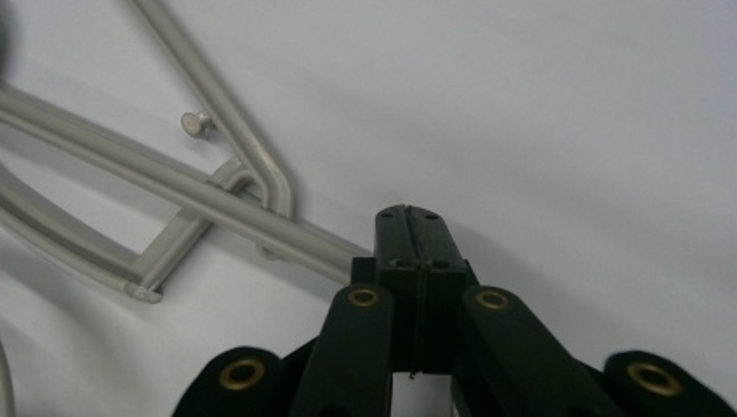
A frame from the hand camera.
Q1. Looking at this photo, would you say the point at (x=508, y=301) is nearer to the camera than the point at (x=188, y=150)? Return a boolean.
A1. true

Q2. Compute the depth of the point at (x=537, y=58) in camera coordinates. Give it in cm. Just the number.
A2. 16.1

Q3. distance the point at (x=132, y=259) and the point at (x=381, y=186)
Give it in cm. Just the number.
A3. 9.0

Q4. Can you estimate how far the point at (x=393, y=191) is from the point at (x=537, y=58), in cm? Just the number.
A4. 8.9

Q5. The point at (x=393, y=191) — depth, in cm? Just the number.
A5. 13.9

